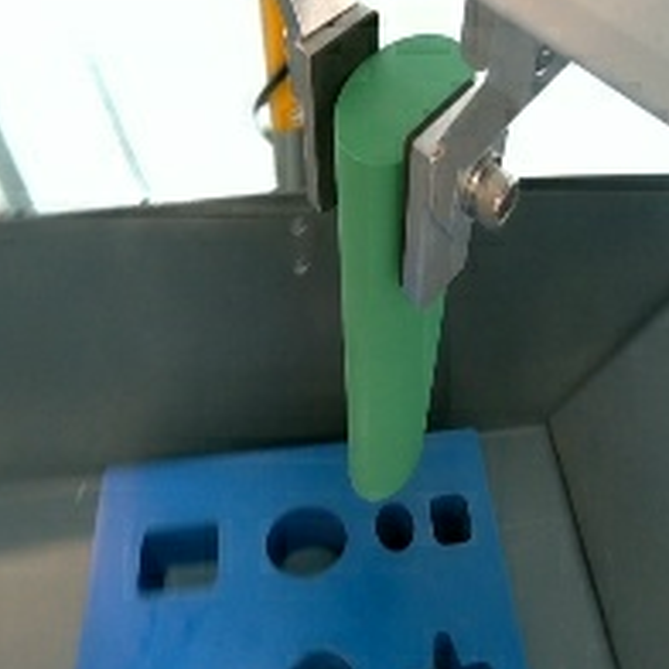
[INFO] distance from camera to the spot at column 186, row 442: 14.5 inches
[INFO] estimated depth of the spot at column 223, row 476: 12.7 inches
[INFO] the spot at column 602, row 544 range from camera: 13.2 inches
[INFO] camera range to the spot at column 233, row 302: 12.8 inches
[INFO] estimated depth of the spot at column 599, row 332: 14.0 inches
